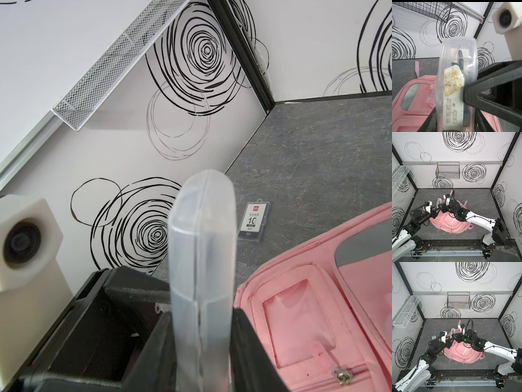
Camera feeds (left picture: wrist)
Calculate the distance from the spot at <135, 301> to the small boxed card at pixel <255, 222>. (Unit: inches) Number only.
14.2
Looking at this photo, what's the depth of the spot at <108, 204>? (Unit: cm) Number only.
56.9
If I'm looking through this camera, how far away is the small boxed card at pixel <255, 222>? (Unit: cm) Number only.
46.2
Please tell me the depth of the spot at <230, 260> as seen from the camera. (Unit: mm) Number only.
61
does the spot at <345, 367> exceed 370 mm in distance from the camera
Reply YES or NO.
NO.
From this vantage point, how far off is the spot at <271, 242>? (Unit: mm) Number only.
425
